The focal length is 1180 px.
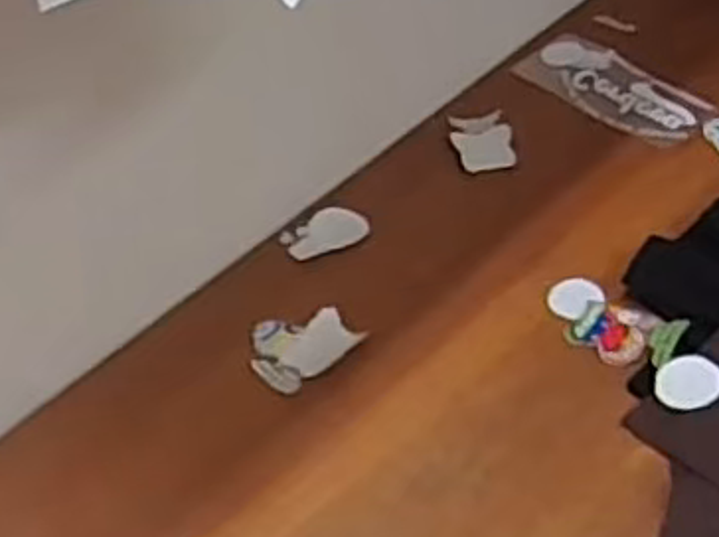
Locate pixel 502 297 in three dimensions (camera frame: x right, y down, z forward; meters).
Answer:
(0.142, 0.028, 1.174)

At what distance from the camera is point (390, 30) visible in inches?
52.19

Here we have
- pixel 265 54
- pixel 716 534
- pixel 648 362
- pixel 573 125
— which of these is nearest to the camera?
pixel 716 534

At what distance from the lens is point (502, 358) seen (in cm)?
111.4

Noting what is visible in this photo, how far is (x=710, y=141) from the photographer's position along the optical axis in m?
1.31

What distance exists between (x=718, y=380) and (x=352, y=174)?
18.94 inches

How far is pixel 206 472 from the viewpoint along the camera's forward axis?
3.495 ft

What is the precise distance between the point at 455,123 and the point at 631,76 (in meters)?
0.23

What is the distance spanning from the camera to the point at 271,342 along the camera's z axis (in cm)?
115.2

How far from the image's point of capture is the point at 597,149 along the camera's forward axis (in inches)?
52.71

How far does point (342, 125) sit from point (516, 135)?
0.671ft

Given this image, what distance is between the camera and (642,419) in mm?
1043

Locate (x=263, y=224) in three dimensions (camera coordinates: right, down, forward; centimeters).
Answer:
(-10.2, -4.8, 127.1)

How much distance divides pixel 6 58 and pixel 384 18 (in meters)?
0.44

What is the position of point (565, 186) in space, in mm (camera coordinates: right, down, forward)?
(228, -91, 1297)

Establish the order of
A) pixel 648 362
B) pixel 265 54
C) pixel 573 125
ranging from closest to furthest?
pixel 648 362
pixel 265 54
pixel 573 125

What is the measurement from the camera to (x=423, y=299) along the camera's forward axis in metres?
1.18

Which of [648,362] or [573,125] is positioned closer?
[648,362]

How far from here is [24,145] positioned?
3.576 ft

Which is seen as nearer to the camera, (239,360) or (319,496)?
(319,496)

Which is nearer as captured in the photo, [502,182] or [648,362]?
[648,362]

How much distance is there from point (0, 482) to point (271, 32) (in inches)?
19.90

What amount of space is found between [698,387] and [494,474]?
0.20m
